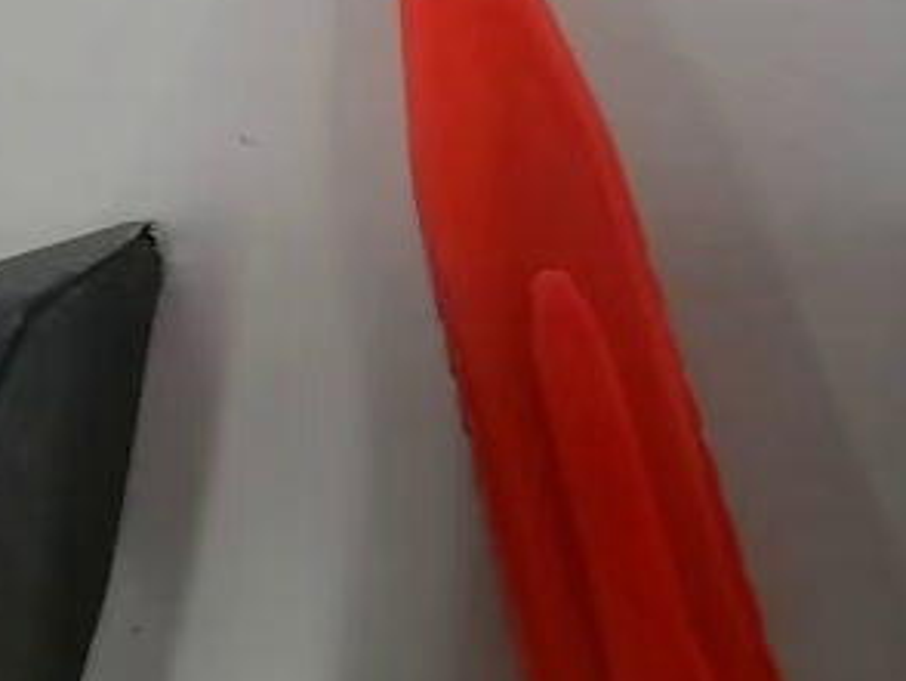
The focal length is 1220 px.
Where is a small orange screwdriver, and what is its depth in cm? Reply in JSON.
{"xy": [537, 352], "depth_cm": 9.1}
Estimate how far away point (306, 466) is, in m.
0.093
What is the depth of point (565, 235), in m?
0.095
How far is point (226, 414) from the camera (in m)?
0.095
